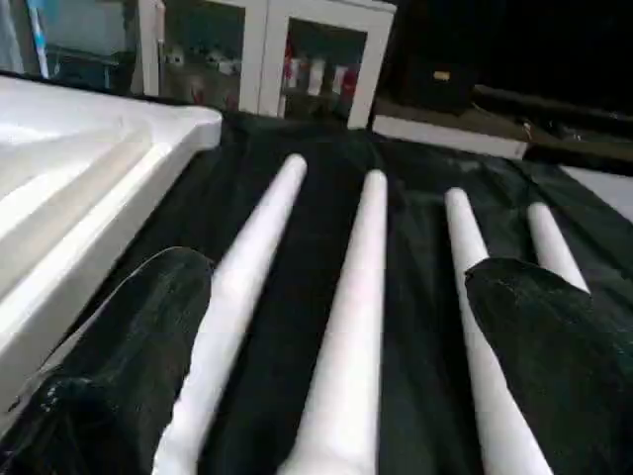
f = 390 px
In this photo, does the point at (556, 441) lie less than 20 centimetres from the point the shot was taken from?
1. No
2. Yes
2
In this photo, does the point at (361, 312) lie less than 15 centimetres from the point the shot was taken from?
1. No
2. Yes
1
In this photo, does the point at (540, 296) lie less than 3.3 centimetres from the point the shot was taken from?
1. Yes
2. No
2
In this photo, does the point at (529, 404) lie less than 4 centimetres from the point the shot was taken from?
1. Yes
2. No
2
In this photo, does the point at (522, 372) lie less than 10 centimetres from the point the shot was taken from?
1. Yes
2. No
1
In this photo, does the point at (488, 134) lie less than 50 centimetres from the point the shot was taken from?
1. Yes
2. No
2
